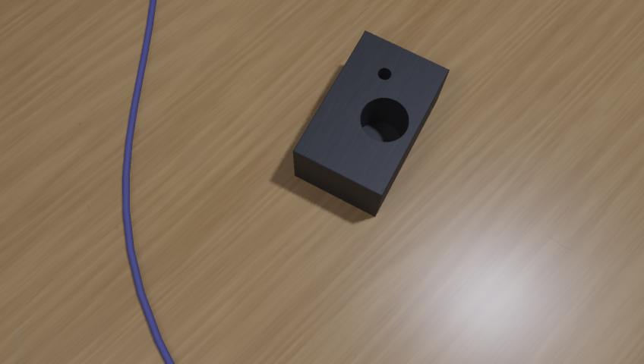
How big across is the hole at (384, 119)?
roughly 2.9 centimetres
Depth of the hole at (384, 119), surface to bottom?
roughly 3.5 centimetres
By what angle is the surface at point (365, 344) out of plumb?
roughly 90 degrees
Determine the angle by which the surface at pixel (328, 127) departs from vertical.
roughly 90 degrees
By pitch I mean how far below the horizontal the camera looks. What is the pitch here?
roughly 71 degrees
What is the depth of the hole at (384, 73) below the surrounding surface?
roughly 1.2 centimetres
